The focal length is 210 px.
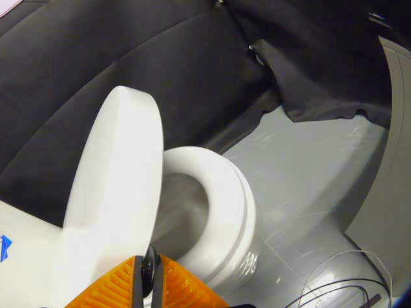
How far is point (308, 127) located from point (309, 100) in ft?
0.486

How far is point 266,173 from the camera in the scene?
778 millimetres

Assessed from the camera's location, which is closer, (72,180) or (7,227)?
(7,227)

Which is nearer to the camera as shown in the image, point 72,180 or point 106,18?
point 106,18

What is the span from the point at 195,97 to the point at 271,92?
0.421 metres

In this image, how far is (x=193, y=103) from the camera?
2.594 feet

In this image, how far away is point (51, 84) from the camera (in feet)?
1.607

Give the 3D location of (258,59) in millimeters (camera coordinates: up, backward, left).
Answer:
(486, -851, -269)

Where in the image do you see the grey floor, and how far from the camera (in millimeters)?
(309, 180), 678 millimeters

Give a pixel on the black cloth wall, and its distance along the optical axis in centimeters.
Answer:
(89, 43), 49.6 centimeters

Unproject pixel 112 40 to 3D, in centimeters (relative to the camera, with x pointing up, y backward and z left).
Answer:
(42.2, -53.0, 25.3)

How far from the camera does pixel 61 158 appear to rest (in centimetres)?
61.1

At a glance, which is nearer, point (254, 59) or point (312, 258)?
point (312, 258)

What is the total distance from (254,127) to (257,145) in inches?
4.50

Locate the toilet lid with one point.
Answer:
[115,173]

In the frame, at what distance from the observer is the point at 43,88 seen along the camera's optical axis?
0.480m

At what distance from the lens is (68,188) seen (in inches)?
26.49

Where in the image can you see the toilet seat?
(224, 205)

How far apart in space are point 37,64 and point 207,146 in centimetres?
73.8

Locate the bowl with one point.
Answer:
(180, 218)

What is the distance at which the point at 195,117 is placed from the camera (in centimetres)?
82.5

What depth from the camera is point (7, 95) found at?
41.4cm
